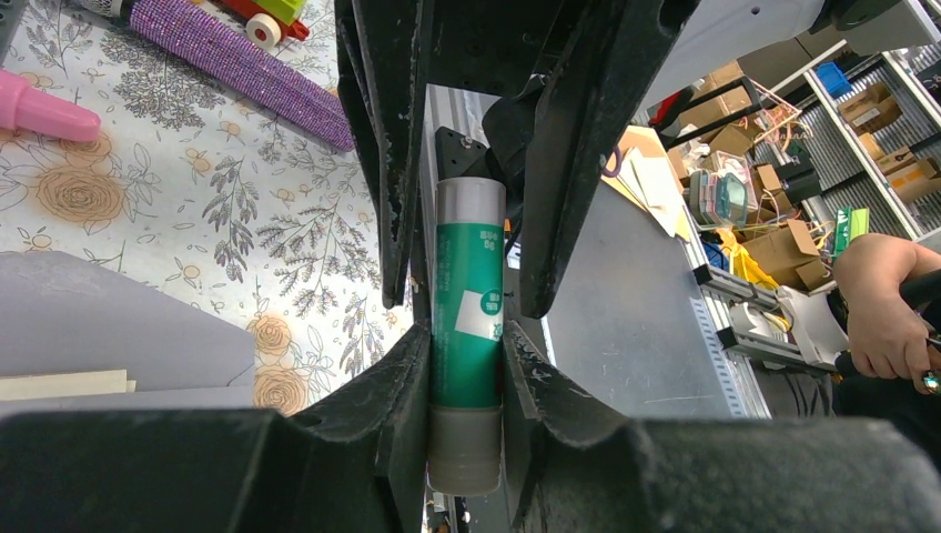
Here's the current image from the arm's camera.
Please estimate the real-world length of the green glue stick at (466,322), taking its longest visible dimension. [meters]
approximately 0.081 m
For a two-finger grasp, how wide is the green glue stick at (466,322) (meters)?
approximately 0.018 m
Which of the letter at (60,384) or the green glue stick at (466,322) is the shorter distance from the camera?
the green glue stick
Work out how far the grey envelope at (112,322) is from the camera's viewpoint. [meters]
approximately 0.269 m
